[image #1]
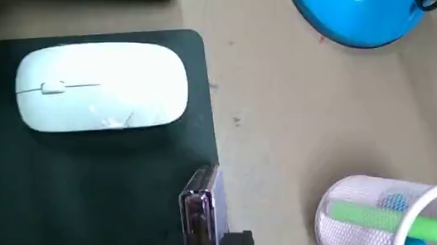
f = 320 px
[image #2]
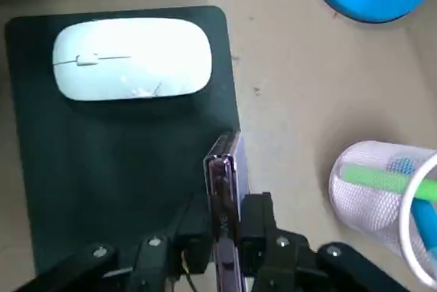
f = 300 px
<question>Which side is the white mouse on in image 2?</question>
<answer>left</answer>
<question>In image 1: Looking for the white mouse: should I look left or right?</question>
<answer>left</answer>
